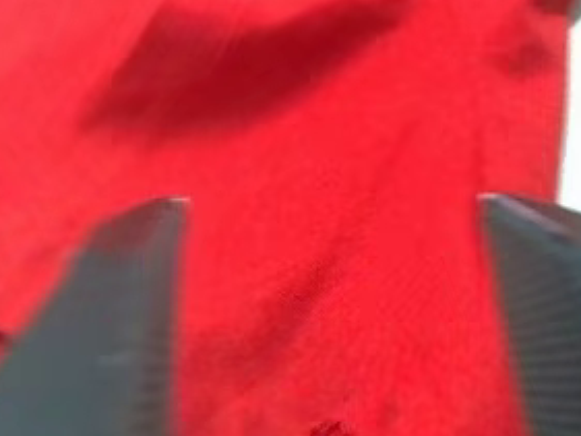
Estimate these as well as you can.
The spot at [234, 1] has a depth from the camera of 16.8 cm.
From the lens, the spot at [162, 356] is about 7.6 cm away.
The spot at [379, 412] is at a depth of 13.9 cm.
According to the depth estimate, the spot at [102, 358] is 6.6 cm from the camera.
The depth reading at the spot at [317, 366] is 14.6 cm.
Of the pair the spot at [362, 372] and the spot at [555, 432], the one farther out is the spot at [362, 372].
